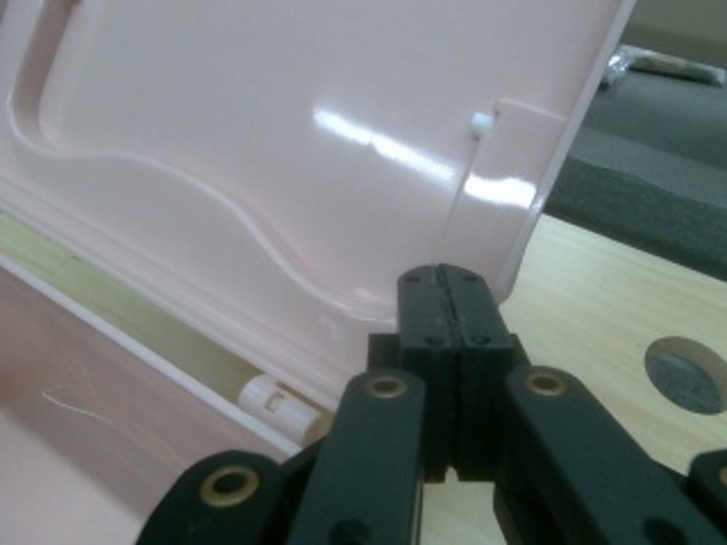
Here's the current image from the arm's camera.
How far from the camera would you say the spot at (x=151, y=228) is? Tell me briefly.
182 millimeters or so.
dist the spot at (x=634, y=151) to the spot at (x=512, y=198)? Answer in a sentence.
It comes to 1640 millimeters.
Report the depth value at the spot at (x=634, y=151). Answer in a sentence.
The spot at (x=634, y=151) sits about 1504 millimeters away.
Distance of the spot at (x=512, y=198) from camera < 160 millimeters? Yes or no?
Yes.
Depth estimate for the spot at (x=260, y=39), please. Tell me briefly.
176 millimeters, roughly.
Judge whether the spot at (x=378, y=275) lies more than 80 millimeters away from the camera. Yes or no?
Yes.
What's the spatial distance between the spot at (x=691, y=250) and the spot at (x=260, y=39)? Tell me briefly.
~1367 millimeters
